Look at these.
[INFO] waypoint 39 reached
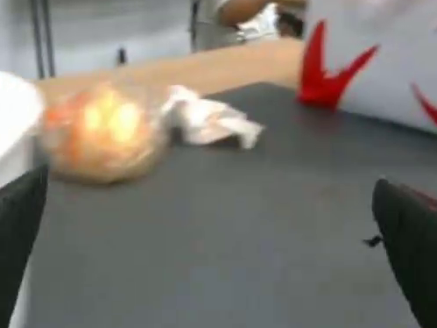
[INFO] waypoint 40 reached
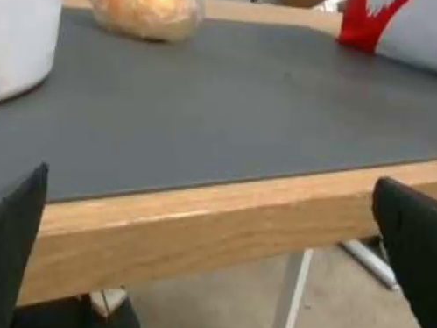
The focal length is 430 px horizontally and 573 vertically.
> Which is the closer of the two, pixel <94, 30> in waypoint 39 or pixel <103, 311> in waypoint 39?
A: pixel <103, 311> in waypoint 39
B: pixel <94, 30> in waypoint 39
A: pixel <103, 311> in waypoint 39
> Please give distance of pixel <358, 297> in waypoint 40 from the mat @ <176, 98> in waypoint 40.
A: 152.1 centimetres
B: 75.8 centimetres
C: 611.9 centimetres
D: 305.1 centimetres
A: 152.1 centimetres
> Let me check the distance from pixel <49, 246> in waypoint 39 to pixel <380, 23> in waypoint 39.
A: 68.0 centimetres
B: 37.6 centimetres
B: 37.6 centimetres
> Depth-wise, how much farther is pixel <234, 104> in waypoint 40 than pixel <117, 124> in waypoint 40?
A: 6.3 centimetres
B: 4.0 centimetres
A: 6.3 centimetres
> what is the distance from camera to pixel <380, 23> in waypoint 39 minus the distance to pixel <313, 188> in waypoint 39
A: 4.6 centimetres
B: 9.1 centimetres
B: 9.1 centimetres
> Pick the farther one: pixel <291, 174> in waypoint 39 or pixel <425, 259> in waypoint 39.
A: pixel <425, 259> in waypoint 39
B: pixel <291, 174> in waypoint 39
B: pixel <291, 174> in waypoint 39
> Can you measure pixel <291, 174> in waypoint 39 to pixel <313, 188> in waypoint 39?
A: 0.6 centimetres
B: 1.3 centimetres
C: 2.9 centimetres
C: 2.9 centimetres
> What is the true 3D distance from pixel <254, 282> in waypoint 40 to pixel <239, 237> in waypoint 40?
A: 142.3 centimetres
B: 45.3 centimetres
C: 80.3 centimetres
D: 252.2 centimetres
A: 142.3 centimetres
